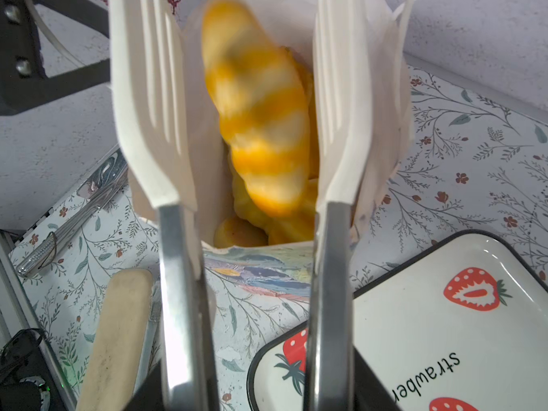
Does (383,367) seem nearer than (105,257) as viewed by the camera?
Yes

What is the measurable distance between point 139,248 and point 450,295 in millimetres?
441

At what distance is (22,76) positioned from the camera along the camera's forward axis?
4.69 inches

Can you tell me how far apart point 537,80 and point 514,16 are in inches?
3.98

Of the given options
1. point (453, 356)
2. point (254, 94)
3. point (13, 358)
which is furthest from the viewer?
point (13, 358)

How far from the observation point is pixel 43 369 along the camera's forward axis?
1.243 ft

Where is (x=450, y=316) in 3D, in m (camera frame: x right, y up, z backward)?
(0.206, -0.120, -0.337)

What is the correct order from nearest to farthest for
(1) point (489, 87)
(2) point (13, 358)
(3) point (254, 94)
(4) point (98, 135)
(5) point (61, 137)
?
(3) point (254, 94)
(2) point (13, 358)
(1) point (489, 87)
(5) point (61, 137)
(4) point (98, 135)

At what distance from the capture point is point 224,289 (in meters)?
0.391

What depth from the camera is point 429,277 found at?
0.352m

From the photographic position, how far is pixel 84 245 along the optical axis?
45.2cm

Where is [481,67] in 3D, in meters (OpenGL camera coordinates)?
(0.341, 0.216, -0.451)

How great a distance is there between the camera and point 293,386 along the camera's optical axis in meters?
0.335

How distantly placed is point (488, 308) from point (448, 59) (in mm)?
383

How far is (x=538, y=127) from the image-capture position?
40.5cm

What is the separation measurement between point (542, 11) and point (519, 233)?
0.273 m

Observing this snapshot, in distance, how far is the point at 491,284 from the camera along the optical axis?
1.120 feet

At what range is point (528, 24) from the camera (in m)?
0.375

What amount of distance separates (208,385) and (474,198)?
43.4cm

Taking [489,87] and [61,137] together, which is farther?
[61,137]

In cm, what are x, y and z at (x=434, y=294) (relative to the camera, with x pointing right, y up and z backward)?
(19.3, -10.0, -34.6)

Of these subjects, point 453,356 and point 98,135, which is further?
point 98,135
